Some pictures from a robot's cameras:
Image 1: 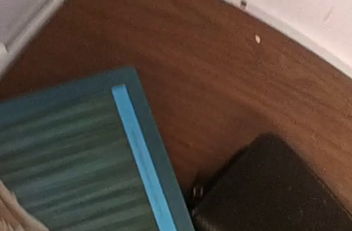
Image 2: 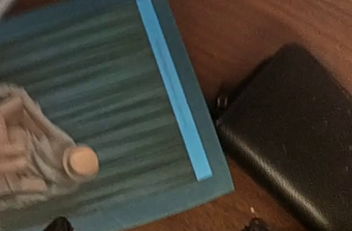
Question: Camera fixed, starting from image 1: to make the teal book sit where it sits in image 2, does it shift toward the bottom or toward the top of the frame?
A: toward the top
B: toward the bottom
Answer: A: toward the top

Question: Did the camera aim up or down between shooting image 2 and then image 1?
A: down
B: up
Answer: B: up

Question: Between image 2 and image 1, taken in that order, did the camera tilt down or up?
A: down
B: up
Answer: B: up

